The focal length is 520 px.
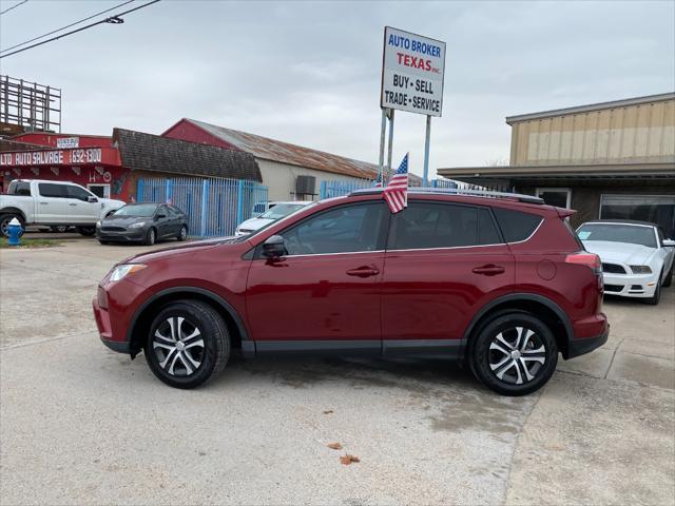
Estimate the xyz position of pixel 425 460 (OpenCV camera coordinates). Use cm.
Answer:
(56, 133, 335)

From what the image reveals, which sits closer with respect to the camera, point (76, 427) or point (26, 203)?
point (76, 427)

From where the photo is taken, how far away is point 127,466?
10.3 ft

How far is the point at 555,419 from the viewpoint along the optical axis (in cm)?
411

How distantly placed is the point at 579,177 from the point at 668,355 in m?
8.45

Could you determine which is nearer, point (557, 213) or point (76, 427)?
point (76, 427)

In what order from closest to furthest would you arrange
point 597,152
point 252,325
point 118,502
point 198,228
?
point 118,502
point 252,325
point 597,152
point 198,228

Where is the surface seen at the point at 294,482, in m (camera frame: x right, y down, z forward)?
(-0.25, 1.33, 3.03)

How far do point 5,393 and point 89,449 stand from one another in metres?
1.36

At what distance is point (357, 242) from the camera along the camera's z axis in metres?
4.43

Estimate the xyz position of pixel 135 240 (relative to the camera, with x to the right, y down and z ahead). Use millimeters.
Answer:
(-6319, -379, 16375)

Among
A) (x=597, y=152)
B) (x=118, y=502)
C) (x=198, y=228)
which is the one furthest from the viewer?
(x=198, y=228)

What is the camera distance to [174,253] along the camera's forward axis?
14.6 ft

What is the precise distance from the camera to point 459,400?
439cm

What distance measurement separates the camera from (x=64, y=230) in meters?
20.3

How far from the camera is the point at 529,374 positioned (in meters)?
4.46

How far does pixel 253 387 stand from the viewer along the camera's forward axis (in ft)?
14.7

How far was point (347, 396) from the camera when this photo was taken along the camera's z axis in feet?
14.3

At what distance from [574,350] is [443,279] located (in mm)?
1302

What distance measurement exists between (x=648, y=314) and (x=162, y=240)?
604 inches

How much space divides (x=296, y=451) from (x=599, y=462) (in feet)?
6.51

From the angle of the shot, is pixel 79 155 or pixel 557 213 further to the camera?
pixel 79 155

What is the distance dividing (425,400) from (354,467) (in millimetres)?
1300
